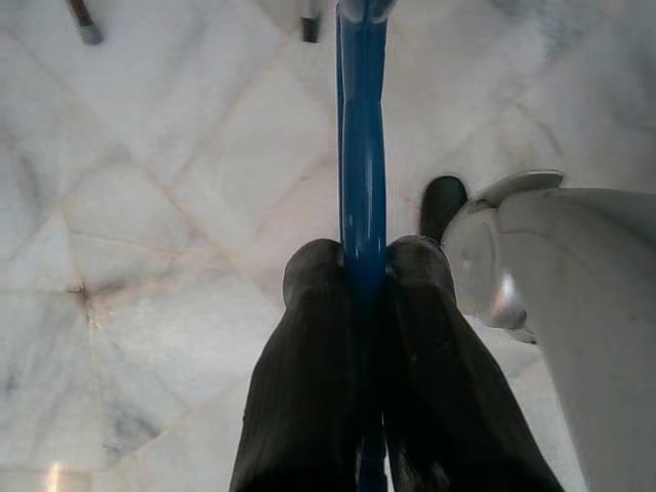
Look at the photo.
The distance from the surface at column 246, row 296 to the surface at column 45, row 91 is 41.9 centimeters.
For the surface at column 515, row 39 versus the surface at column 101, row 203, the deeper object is the surface at column 101, row 203.
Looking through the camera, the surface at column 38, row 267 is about 64.5 centimeters away.
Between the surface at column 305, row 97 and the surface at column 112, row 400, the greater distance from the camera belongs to the surface at column 112, row 400.
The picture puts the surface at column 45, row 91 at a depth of 60.3 centimeters.
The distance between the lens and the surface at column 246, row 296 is 62.5 centimeters.
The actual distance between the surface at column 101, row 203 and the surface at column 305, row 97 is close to 34.4 centimeters.
